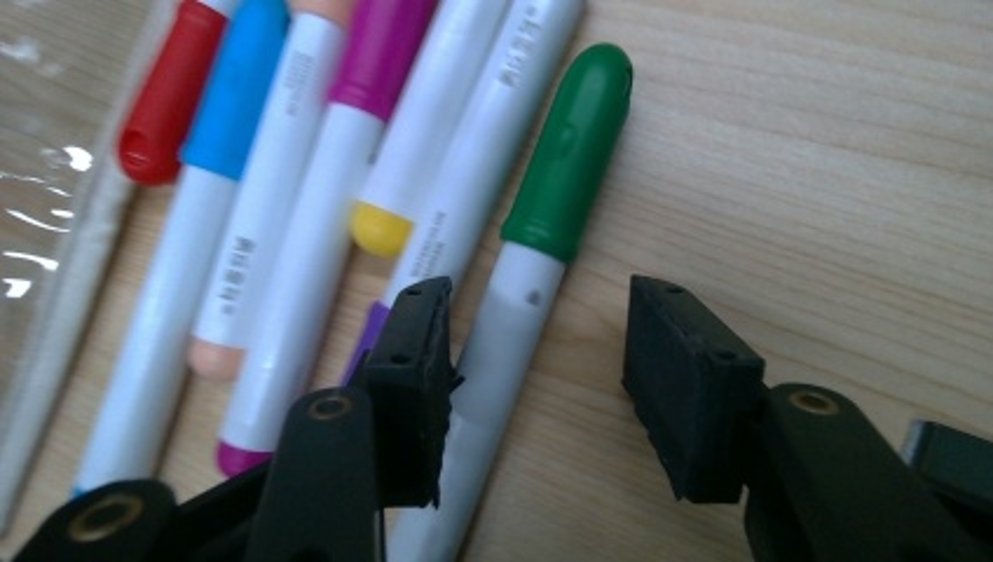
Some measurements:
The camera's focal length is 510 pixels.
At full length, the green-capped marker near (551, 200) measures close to 5 centimetres.
